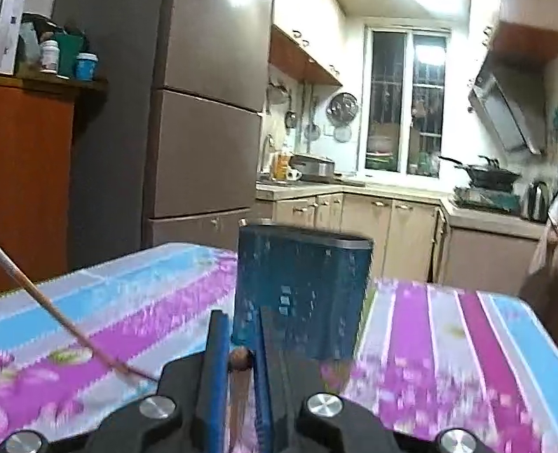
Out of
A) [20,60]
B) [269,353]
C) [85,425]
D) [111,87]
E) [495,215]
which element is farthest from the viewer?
[495,215]

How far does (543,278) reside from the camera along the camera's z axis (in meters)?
1.589

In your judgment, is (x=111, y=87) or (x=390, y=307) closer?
(x=390, y=307)

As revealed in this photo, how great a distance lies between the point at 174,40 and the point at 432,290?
87.8 cm

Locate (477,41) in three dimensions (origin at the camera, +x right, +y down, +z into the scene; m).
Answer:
(1.301, -1.174, 2.386)

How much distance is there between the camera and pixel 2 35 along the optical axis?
751 millimetres

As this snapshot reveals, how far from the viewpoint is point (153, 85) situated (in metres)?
1.067

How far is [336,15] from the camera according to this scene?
10.463 feet

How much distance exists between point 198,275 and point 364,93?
11.003 feet

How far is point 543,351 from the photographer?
1.681ft

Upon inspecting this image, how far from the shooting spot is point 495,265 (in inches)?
65.28

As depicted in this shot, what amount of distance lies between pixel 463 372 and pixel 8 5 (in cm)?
110.5

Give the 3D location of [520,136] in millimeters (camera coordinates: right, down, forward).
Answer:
(1450, -526, 2239)

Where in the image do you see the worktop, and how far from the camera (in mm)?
(485, 387), 418 mm

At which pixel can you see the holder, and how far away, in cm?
(303, 293), 45.0 cm

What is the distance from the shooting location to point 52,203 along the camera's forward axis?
3.487 feet

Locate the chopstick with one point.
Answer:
(49,307)

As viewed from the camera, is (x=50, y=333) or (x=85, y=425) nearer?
(x=85, y=425)

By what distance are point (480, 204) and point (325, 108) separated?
1940 mm

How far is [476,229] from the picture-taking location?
1.672m
